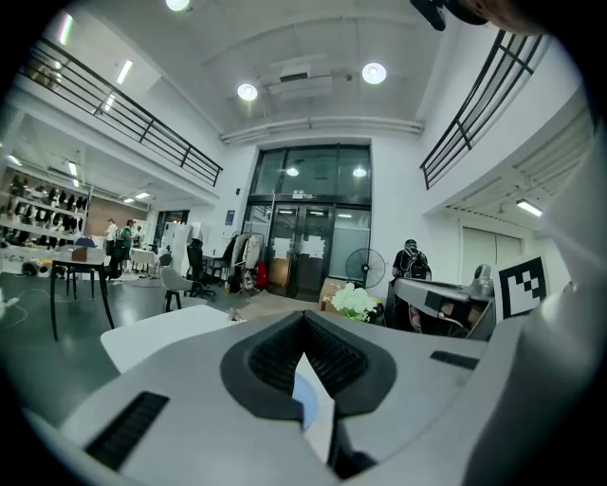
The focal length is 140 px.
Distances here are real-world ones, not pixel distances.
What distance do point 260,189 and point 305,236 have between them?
2.28 m

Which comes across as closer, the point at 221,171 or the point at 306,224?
the point at 306,224

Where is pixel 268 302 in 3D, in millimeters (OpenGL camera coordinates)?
(-775, -1456, -3151)

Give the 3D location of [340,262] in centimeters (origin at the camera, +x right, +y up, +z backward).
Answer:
(95.9, -57.1, -354.9)

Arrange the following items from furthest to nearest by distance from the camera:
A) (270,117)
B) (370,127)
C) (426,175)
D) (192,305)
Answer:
(270,117) > (370,127) > (426,175) > (192,305)

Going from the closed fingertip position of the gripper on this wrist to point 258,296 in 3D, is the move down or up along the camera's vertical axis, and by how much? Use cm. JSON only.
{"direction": "down", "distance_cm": 138.2}

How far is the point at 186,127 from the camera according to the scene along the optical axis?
2913mm

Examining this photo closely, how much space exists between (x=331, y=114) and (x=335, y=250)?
4.18 m

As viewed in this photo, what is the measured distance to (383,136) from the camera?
3419 millimetres

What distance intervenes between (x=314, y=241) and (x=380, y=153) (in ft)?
10.27

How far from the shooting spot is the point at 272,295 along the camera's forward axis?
12.082 feet

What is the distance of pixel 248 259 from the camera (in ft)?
11.22

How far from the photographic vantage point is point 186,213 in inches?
200.38

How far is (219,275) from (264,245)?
1.68 meters

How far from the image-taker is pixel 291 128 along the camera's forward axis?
385.3 centimetres

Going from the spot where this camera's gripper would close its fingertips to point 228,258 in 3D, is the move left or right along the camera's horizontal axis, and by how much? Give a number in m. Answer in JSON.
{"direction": "left", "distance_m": 2.082}

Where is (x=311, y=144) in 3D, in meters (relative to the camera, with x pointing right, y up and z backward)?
(0.310, 3.131, -4.217)

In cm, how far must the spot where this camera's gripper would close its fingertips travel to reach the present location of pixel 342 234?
367.3

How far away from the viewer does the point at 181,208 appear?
16.219ft

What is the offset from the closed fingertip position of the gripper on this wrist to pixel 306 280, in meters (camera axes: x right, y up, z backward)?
(0.114, -1.008, -3.561)

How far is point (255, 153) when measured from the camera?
444.1 cm

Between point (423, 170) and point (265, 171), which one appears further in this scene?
point (265, 171)

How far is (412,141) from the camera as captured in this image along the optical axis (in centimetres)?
318.0

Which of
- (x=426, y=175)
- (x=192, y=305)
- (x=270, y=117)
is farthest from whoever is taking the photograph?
(x=270, y=117)

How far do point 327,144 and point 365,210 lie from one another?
251.4 centimetres

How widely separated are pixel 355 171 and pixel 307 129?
6.804 feet

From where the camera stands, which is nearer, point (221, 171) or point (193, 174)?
point (193, 174)
